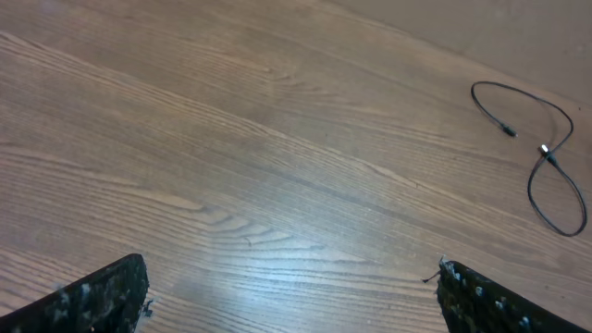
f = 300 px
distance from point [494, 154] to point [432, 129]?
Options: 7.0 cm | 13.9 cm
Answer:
13.9 cm
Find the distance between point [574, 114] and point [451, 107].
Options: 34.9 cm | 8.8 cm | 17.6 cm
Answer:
34.9 cm
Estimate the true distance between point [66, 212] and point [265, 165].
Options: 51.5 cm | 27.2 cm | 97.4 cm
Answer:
27.2 cm
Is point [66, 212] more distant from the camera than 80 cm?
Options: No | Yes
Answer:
No
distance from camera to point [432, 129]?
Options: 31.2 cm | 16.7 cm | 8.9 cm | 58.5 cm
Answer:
58.5 cm
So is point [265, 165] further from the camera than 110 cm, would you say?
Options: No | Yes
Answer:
No
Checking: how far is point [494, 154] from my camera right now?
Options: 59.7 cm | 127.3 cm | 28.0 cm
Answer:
59.7 cm
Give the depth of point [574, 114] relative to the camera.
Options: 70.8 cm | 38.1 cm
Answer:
70.8 cm
